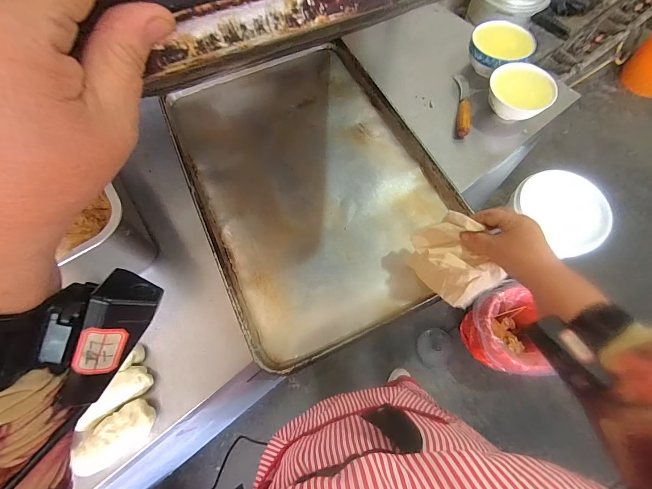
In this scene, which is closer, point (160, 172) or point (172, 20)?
point (172, 20)

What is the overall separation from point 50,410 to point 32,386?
23 millimetres

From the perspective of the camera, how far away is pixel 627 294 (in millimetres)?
1552

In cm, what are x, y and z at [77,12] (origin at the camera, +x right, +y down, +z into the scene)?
(-8.4, -7.8, 10.6)

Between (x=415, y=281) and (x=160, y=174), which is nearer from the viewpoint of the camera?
(x=415, y=281)

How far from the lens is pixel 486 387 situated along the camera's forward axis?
1.19 m

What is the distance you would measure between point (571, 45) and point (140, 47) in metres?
2.00

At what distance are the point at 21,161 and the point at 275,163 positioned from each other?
501 millimetres

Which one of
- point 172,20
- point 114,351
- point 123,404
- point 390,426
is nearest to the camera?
point 172,20

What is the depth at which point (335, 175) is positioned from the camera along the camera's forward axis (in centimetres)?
57.3

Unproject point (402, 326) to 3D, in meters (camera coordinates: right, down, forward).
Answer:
(0.310, 0.332, 1.277)

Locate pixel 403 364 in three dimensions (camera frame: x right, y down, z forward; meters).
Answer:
(0.307, 0.475, 1.243)

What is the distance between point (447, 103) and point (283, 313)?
57.4 cm

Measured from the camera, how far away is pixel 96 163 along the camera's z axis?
0.411 feet

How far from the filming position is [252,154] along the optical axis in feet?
2.00

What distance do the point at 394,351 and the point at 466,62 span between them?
39.43 inches

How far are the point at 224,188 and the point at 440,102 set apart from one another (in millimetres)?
503

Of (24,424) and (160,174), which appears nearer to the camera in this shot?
(24,424)

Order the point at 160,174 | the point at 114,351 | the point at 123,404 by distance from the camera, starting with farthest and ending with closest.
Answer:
the point at 160,174
the point at 123,404
the point at 114,351

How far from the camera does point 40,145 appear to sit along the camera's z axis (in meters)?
0.11

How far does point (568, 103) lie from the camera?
0.68 m

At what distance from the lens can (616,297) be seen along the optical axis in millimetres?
1603

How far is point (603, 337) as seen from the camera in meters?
0.29
